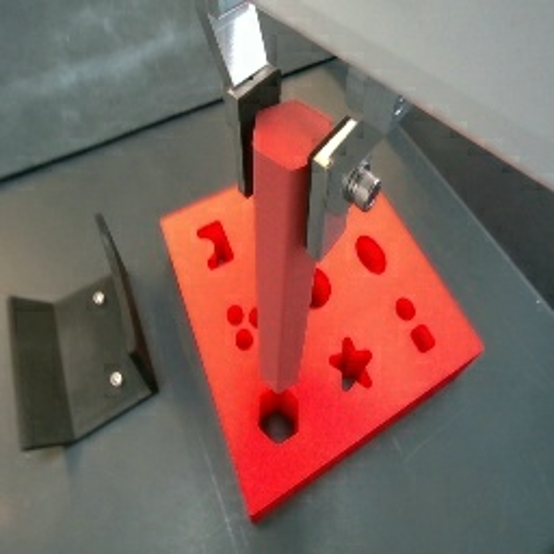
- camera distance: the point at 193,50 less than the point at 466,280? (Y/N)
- N
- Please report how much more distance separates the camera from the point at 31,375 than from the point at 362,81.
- 0.20 m behind.
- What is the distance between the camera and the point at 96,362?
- Somewhere near 0.33 m.
